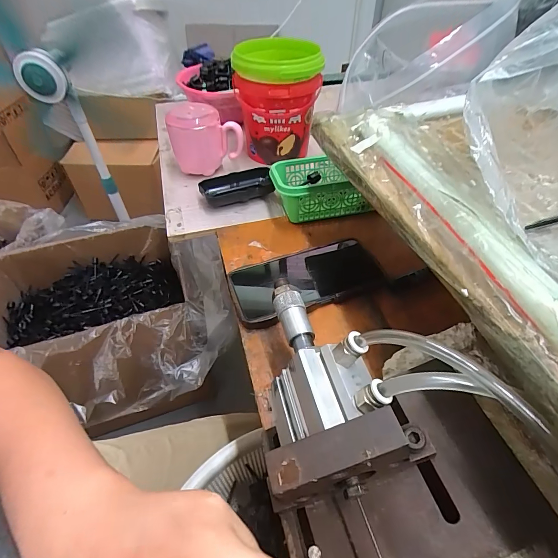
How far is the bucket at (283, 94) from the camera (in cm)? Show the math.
Edge pixels: (269, 37), (269, 165)
Real size ≈ 20.9 cm
Size in pixels = 165 − 37 = 128 px
Focal length ≈ 330 px
Distance = focal length × real size / size in pixels = 330 × 20.9 / 128 = 53.9 cm
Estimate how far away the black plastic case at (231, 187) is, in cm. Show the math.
Edge pixels: (201, 194), (271, 180)
Real size ≈ 10.6 cm
Size in pixels = √((271 − 201)² + (194 − 180)²) = 71 px
Distance = focal length × real size / size in pixels = 330 × 10.6 / 71 = 49.3 cm
